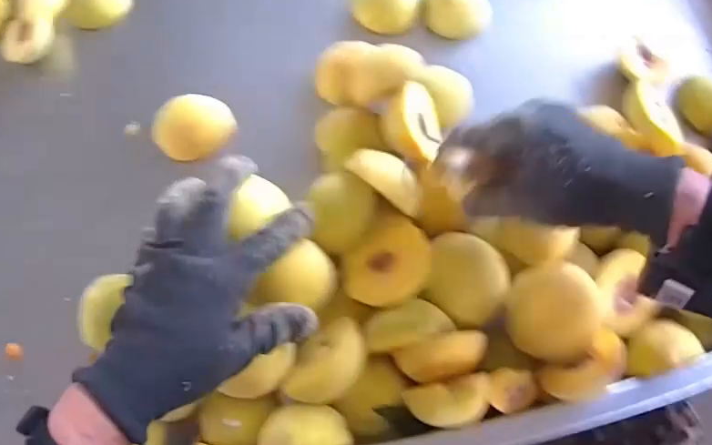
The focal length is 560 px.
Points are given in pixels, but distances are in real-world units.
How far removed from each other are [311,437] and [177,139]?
270 mm

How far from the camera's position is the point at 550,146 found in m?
0.312

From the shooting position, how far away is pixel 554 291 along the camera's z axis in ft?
1.190

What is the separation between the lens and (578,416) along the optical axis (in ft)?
1.171

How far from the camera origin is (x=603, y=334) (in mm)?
361

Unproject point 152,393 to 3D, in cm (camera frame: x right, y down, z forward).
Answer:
(-11.1, 9.2, 28.1)

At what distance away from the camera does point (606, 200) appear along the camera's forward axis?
29.5 cm

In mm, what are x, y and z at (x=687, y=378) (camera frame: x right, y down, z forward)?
(263, 114, 373)

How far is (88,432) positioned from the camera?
10.10 inches

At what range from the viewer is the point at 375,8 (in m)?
0.508

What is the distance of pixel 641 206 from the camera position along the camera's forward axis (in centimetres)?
28.8

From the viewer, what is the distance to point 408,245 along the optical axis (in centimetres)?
39.1

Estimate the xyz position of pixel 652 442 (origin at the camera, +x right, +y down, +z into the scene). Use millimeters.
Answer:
(277, 194, 436)
